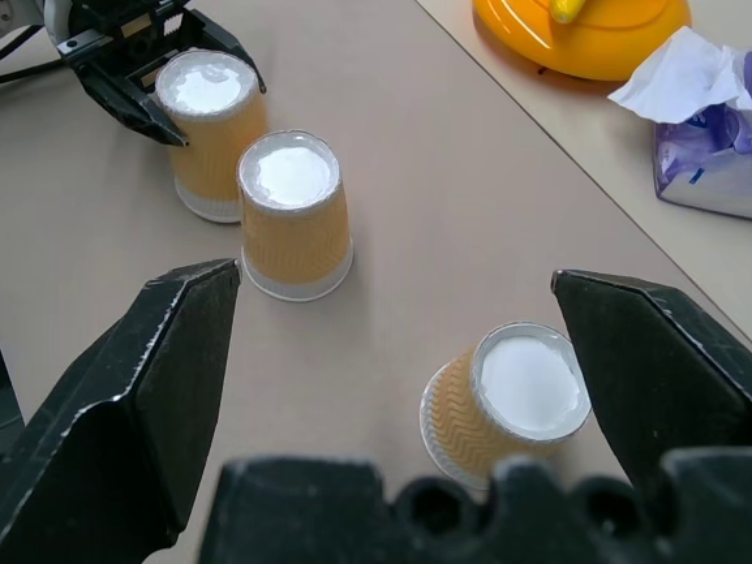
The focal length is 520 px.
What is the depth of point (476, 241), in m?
0.348
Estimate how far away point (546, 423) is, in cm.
20.8
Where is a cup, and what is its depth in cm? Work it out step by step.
Location: (515, 395)
Endpoints: (473, 348), (529, 452)
Size in pixels = √((529 − 473)² + (452 − 348)²) = 118 px
True size ≈ 4.8 cm
Depth = focal length × true size / size in pixels = 520 × 4.8 / 118 = 21.2 cm
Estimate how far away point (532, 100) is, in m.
0.420
